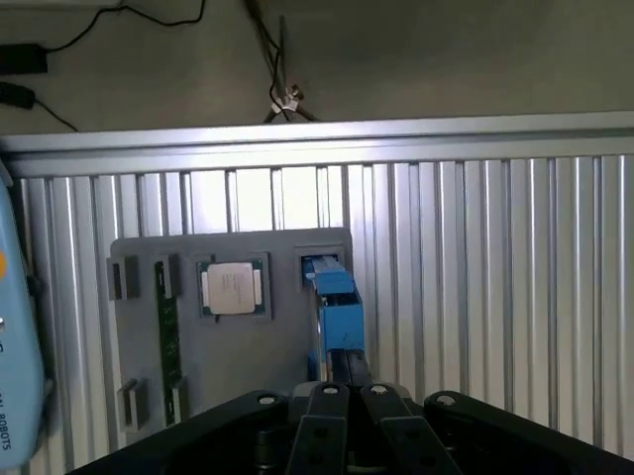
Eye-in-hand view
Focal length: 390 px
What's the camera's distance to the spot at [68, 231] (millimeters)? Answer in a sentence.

The spot at [68, 231] is at a depth of 337 mm.

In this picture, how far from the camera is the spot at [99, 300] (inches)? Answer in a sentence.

Measured from the camera, the spot at [99, 300] is 13.4 in away.

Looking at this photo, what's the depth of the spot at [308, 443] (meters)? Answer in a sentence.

From the lens, the spot at [308, 443] is about 0.079 m away.

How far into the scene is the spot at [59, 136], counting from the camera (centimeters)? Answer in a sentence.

The depth of the spot at [59, 136] is 33.1 cm.

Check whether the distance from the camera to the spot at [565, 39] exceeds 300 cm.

no

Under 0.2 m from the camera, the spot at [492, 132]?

no

